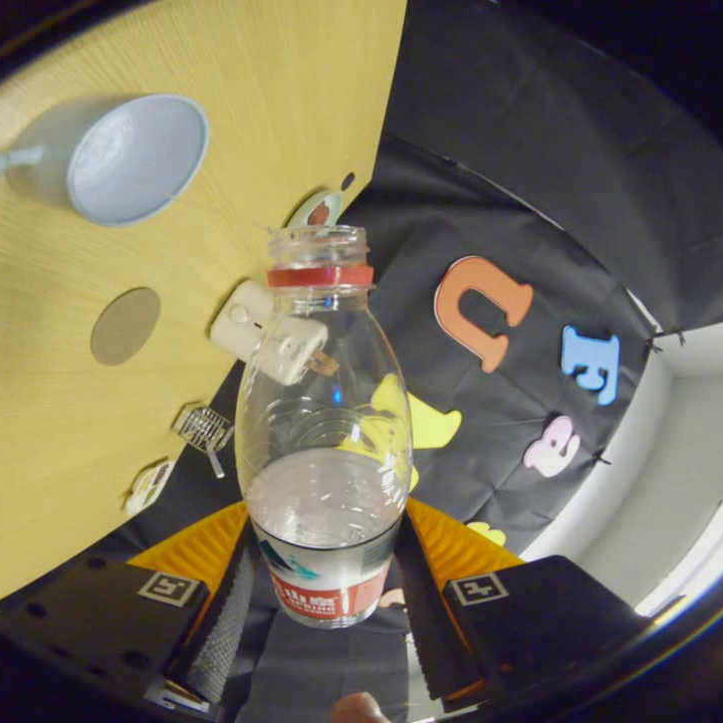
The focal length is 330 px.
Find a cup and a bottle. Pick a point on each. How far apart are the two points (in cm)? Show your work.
Cup: pixel (132, 156), depth ≈ 10.1 cm
Bottle: pixel (321, 432), depth ≈ 9.3 cm
Difference in the image plane ≈ 16.6 cm
Depth difference = 10.1 - 9.3 = 0.8 cm
Distance = √(difference in the image plane² + depth difference²) = √(16.6² + 0.8²) = 16.6 cm
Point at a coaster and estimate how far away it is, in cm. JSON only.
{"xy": [126, 325], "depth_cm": 32.4}
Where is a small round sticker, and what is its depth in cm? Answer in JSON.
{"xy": [348, 181], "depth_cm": 62.1}
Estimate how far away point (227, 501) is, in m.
0.850
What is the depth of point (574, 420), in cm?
94.6
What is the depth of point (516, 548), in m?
0.980
